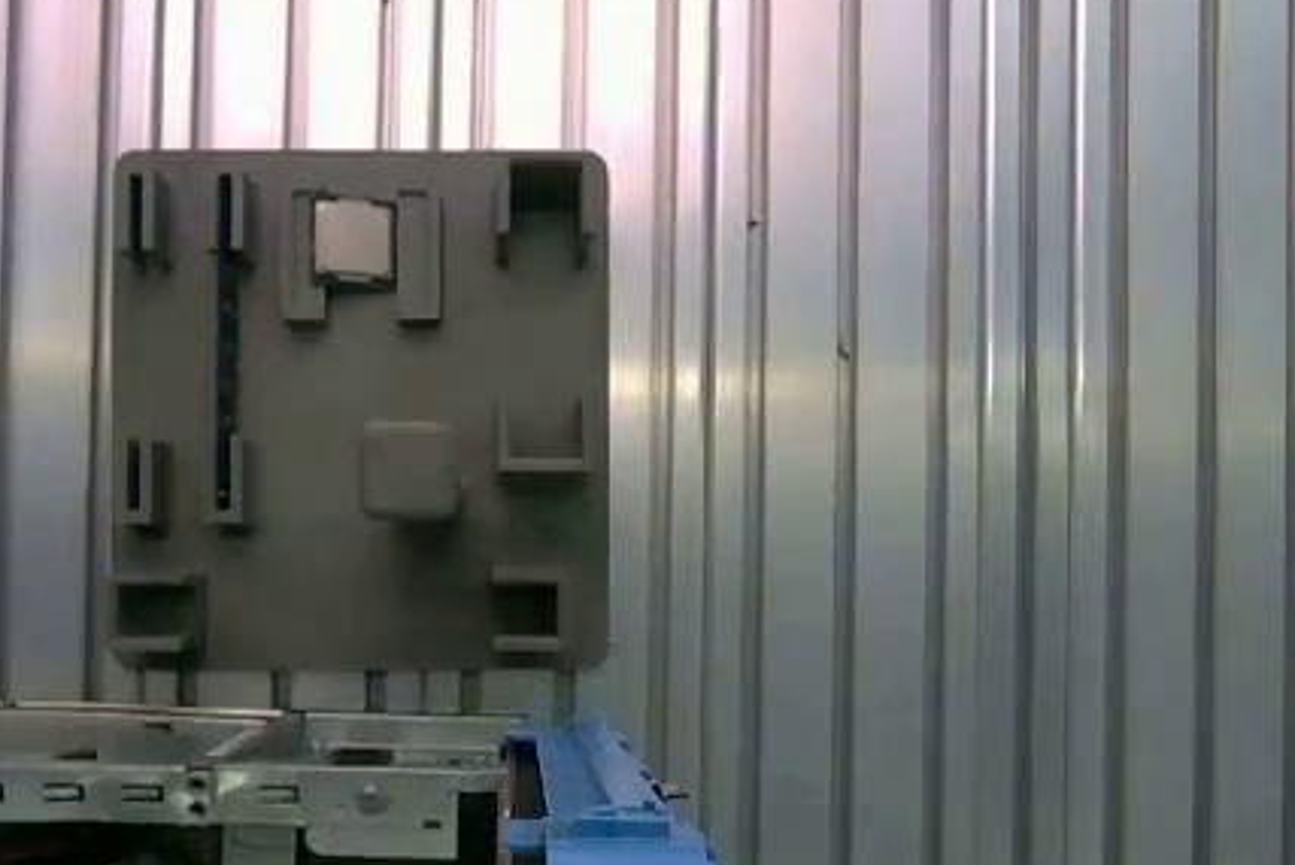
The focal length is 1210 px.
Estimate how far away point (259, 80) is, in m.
0.515
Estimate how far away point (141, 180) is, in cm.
48.6
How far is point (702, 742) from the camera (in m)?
0.514
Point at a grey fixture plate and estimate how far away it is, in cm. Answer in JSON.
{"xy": [362, 335], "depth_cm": 50.5}
